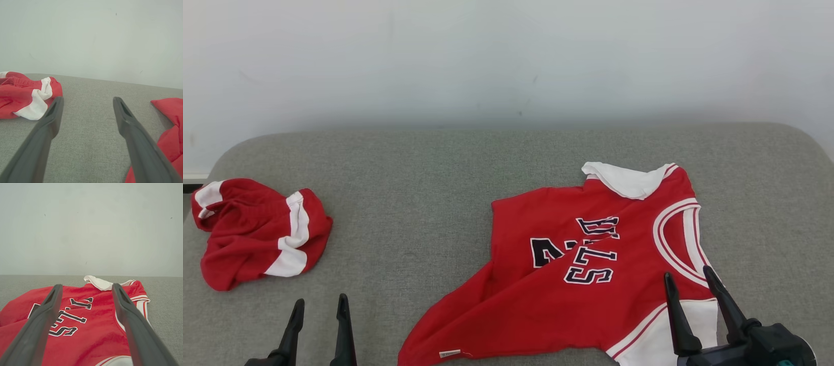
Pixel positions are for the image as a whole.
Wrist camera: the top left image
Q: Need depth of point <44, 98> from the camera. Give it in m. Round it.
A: The depth is 0.25m.
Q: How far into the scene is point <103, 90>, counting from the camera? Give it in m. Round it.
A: 0.39m.
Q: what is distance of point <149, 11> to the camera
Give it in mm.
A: It's roughly 544mm from the lens.
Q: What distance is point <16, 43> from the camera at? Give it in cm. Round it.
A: 60cm or so.
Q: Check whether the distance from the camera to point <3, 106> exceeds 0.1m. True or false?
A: true
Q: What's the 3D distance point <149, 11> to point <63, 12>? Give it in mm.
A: Around 375mm, point to point.
